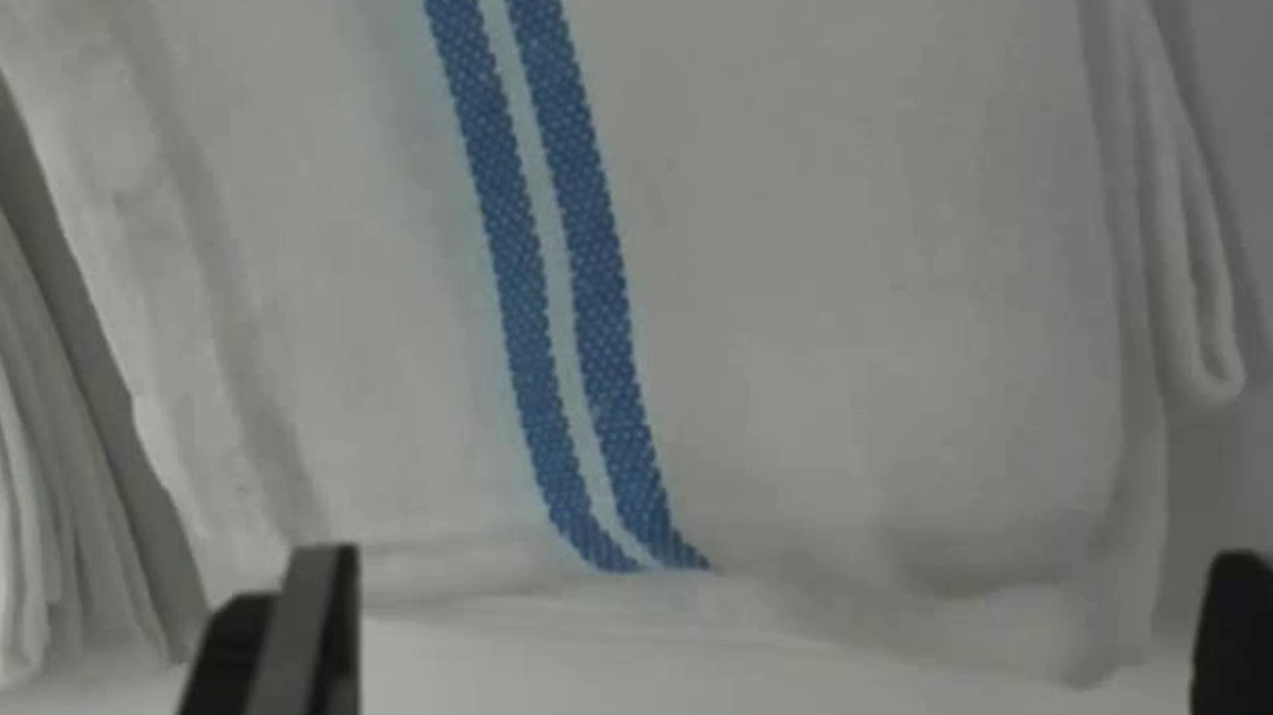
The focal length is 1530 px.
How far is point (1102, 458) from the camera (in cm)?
17.7
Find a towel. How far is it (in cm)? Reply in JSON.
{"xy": [561, 13], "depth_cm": 20.4}
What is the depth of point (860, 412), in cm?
19.0
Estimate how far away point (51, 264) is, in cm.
32.0
